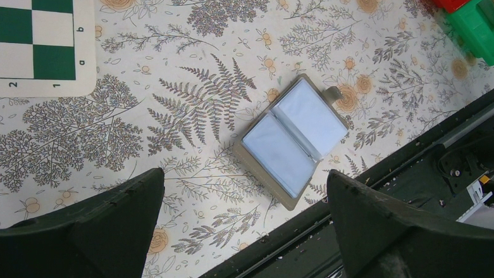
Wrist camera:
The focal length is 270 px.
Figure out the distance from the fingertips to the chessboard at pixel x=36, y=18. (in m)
0.292
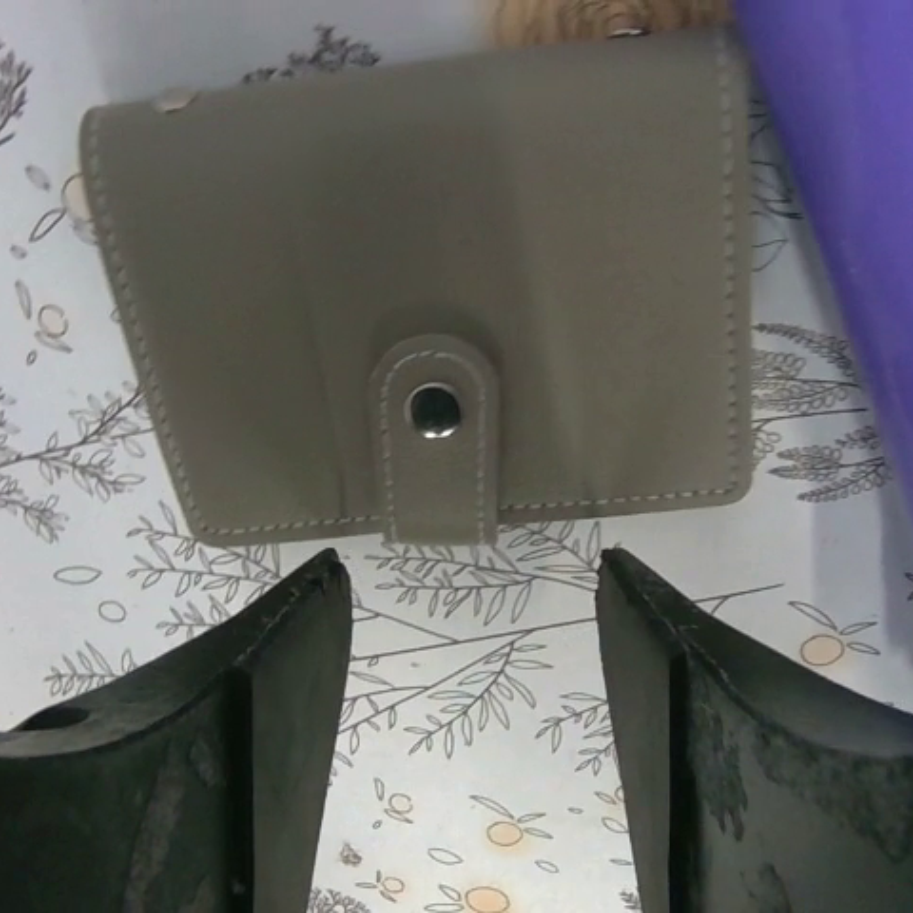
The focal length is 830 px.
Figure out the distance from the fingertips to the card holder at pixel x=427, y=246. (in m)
0.057
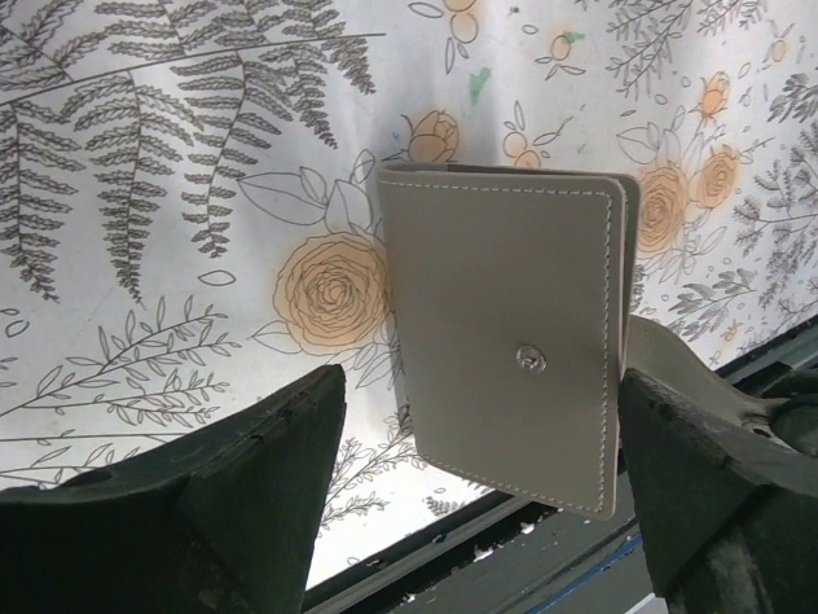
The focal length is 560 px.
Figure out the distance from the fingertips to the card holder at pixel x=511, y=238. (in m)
0.038
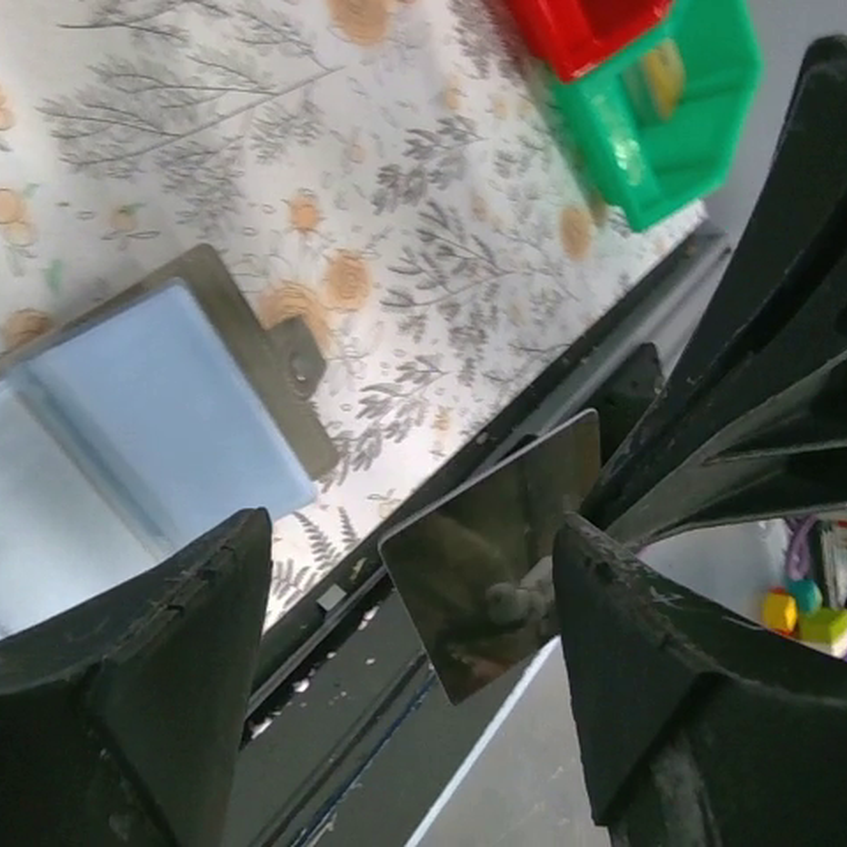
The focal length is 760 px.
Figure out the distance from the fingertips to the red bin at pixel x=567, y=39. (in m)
0.400
